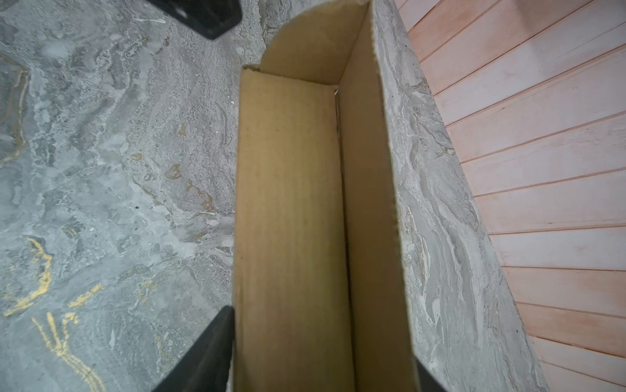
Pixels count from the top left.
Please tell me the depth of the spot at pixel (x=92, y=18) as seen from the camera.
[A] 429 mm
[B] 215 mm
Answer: B
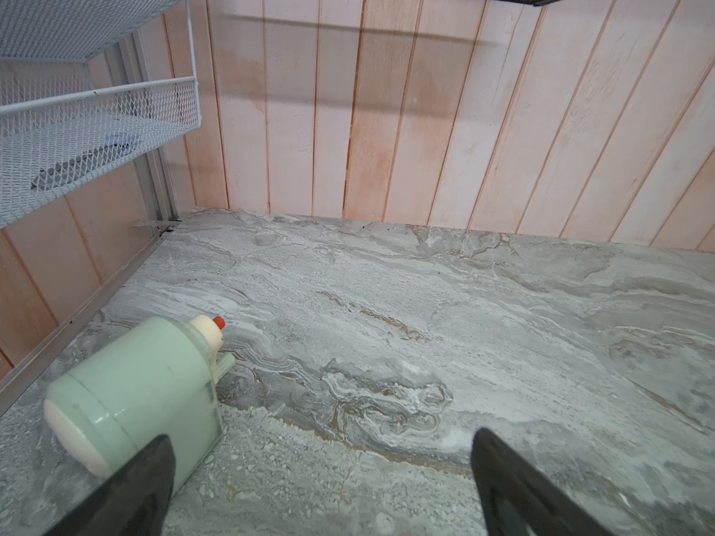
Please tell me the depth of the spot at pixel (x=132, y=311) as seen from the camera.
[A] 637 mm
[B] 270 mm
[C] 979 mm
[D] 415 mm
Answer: B
